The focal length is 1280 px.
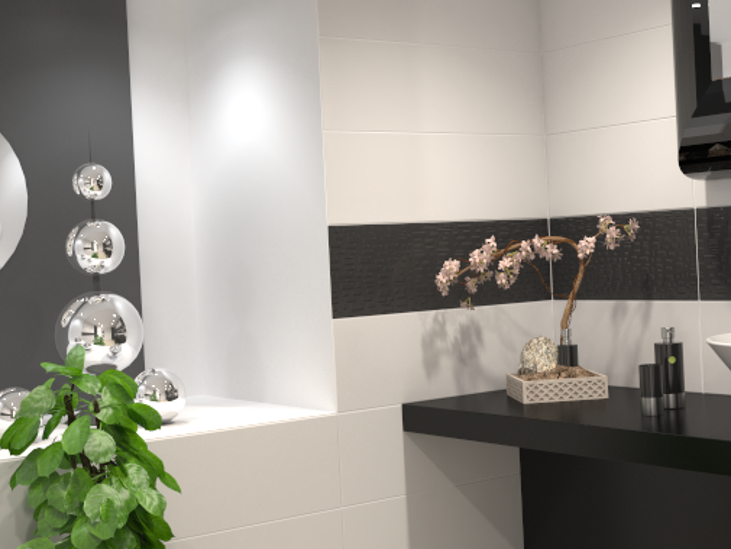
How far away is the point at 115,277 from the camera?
432cm

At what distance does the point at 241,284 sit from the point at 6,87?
3.16 feet

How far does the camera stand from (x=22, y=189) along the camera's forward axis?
414 cm

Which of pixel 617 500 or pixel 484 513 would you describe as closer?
pixel 617 500

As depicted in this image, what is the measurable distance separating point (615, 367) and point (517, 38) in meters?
1.14

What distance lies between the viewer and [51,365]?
3.07m

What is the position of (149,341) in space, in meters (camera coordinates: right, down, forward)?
(-0.73, 0.23, 4.41)

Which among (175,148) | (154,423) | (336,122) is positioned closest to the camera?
(154,423)

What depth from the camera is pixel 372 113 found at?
12.9ft

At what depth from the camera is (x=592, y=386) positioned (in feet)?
12.5

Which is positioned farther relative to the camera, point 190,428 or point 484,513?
point 484,513

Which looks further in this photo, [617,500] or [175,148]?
[175,148]

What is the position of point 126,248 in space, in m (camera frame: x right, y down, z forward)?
(-0.80, -0.09, 4.34)

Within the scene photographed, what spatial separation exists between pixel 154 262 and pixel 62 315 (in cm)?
59

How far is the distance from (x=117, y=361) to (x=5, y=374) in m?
0.45

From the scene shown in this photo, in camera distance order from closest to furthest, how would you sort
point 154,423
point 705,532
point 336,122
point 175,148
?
point 154,423 < point 705,532 < point 336,122 < point 175,148

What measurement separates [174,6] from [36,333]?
122cm

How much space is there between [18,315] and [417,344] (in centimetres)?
127

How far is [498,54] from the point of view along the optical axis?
4.21m

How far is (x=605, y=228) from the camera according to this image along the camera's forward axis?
12.9ft

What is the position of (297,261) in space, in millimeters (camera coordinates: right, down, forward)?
(-208, -40, 3969)

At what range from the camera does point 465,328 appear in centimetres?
412

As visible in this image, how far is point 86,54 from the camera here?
4.27 metres
